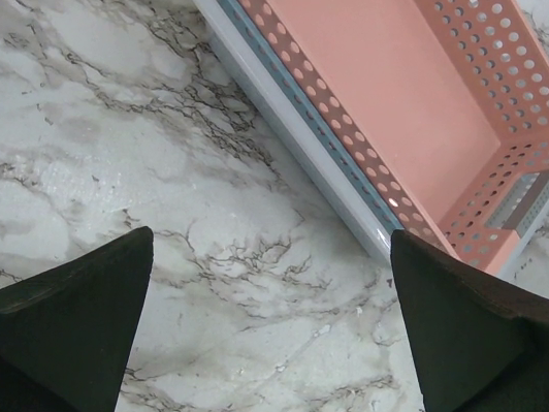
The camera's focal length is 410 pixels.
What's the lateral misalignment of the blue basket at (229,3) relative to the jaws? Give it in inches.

The left-right offset of the blue basket with respect to the end effector is 1.3 in left.

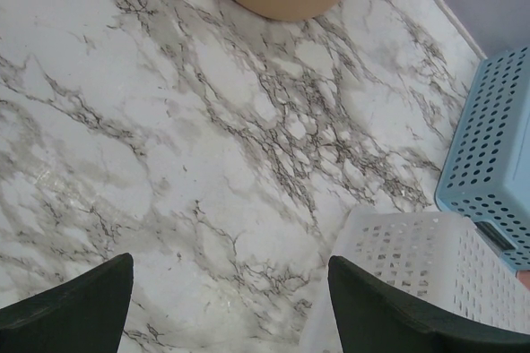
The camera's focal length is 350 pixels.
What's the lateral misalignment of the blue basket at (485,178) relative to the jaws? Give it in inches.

The left-right offset of the blue basket with respect to the end effector is 12.0 in right.

